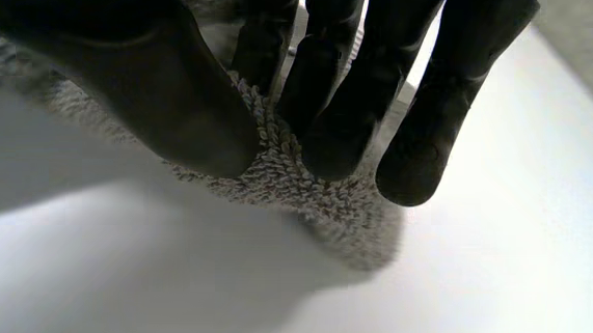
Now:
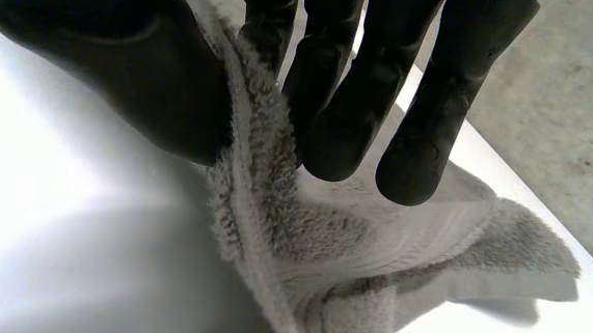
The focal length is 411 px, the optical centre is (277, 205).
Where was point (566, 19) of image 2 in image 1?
out of view
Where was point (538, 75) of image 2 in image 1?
out of view
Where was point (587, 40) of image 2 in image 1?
out of view
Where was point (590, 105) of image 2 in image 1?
out of view
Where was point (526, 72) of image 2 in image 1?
out of view
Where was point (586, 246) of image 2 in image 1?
out of view
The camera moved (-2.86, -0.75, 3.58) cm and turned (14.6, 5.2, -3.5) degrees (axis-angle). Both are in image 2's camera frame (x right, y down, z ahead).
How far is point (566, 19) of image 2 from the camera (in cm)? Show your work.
In image 1: out of view, so can't triangulate
Depth by eye ≈ 57.5 cm
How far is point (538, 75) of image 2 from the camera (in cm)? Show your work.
In image 1: out of view, so can't triangulate
Depth by eye ≈ 60.3 cm
